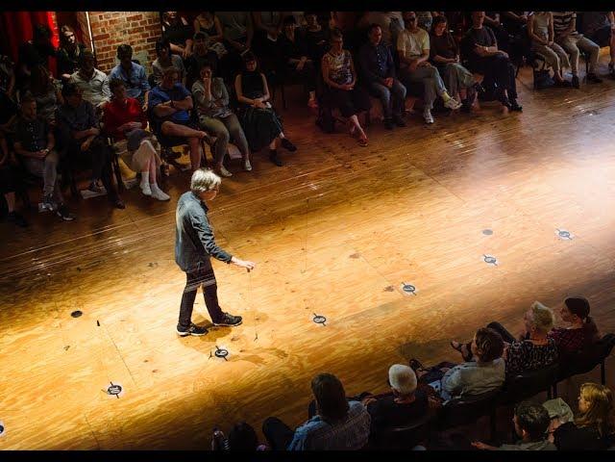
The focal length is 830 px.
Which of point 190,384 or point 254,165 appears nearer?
point 190,384

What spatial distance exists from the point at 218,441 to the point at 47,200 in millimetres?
3490

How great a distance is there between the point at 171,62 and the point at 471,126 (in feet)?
10.3

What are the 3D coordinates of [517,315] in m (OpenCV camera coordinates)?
(1.51, 0.60, 5.98)

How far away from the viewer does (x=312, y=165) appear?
800 centimetres

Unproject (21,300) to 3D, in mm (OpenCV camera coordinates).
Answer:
(-2154, 525, 6281)

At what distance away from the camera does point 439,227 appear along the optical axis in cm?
698

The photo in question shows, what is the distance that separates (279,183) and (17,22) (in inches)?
131

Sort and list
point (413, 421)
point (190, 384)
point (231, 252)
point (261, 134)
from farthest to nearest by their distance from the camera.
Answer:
1. point (261, 134)
2. point (231, 252)
3. point (190, 384)
4. point (413, 421)

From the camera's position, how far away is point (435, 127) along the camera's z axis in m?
8.68

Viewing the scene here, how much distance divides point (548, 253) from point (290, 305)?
212 centimetres

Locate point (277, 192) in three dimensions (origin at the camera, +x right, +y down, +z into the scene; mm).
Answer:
(-275, -345, 7566)

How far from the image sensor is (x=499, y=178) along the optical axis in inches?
301

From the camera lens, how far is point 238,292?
632 cm

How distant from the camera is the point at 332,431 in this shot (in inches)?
166

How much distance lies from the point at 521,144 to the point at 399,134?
4.01 feet

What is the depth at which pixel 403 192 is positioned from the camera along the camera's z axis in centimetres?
752

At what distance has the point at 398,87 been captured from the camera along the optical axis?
8.62m

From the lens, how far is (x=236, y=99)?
26.4 ft

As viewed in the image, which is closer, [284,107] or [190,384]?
[190,384]

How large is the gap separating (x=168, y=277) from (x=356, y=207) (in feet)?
5.93

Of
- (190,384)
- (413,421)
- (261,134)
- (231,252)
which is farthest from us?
(261,134)
